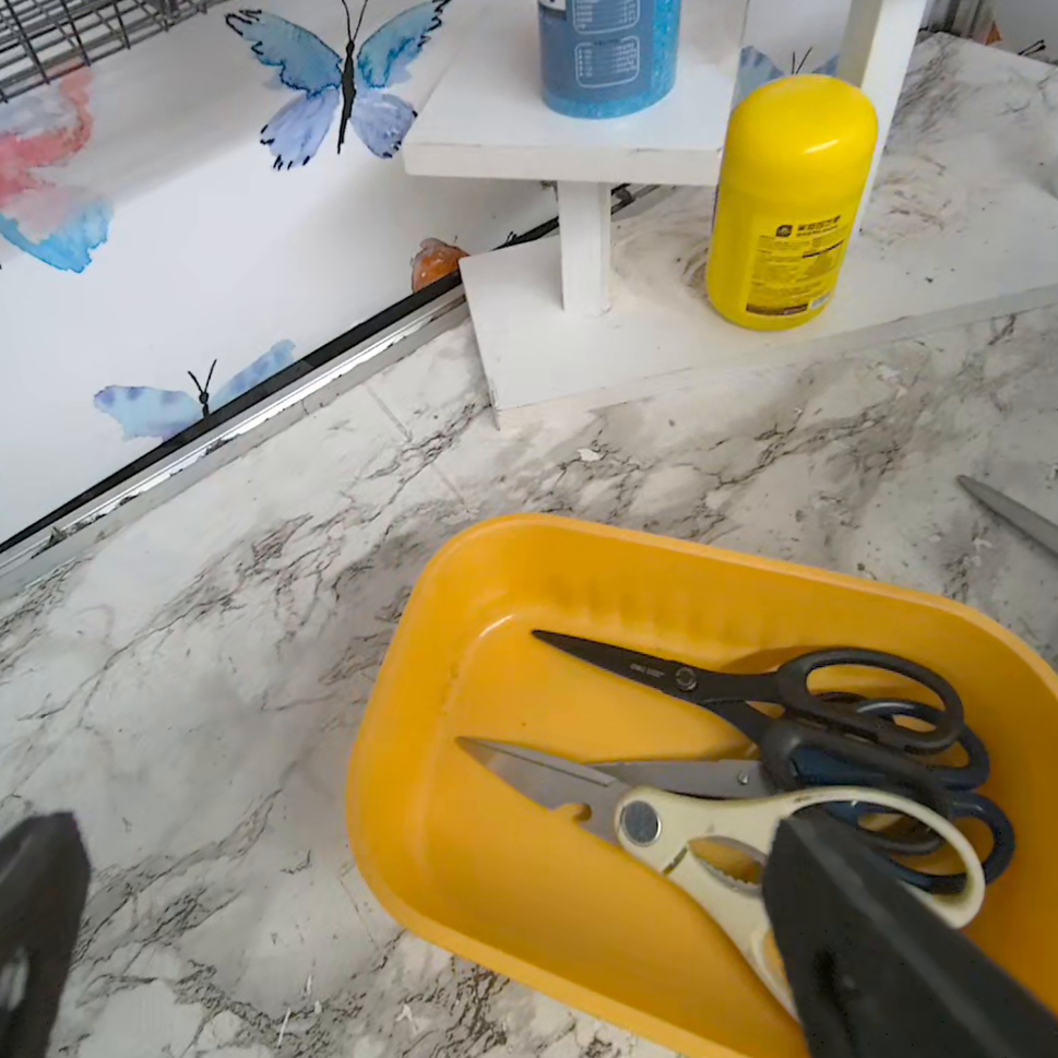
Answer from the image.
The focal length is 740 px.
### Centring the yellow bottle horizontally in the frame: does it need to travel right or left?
Left.

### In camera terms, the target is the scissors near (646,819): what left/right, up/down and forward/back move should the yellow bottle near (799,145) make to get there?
Left 95 millimeters, down 283 millimeters and back 62 millimeters.

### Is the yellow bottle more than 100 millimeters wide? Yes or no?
No.

